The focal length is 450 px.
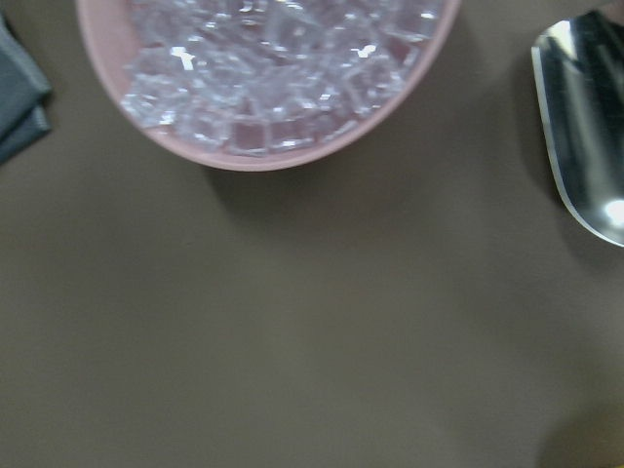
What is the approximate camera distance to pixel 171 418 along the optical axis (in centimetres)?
39.0

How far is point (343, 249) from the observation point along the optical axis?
0.334 m

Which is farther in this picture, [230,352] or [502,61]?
[230,352]

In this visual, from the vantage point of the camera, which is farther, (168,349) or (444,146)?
(168,349)

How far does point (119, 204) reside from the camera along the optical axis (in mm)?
376

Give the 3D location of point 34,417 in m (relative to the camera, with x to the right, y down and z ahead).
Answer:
(-0.265, 0.176, 0.426)

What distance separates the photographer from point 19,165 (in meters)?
0.396

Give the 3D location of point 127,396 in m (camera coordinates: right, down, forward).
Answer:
(-0.164, 0.145, 0.398)

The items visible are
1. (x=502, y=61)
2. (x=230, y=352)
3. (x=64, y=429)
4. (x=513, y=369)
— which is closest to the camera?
(x=502, y=61)

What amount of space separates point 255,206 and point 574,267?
22.7 centimetres

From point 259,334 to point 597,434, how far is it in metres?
0.250

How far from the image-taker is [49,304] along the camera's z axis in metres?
0.406

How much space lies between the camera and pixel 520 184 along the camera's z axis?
0.984 ft

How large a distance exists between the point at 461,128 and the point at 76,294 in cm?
34.6

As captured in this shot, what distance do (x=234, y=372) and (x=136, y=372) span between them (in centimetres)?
9.3

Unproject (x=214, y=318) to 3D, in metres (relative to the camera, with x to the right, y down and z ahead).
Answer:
(-0.080, 0.070, 0.368)

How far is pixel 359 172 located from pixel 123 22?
18.1 centimetres

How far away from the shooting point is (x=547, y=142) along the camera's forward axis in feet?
0.935

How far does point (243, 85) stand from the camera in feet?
0.944

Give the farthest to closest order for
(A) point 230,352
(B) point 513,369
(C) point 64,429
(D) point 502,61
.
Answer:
(C) point 64,429 → (A) point 230,352 → (B) point 513,369 → (D) point 502,61

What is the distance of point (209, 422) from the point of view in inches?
15.01

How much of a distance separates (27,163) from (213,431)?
0.283 metres

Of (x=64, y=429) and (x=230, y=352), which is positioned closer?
(x=230, y=352)
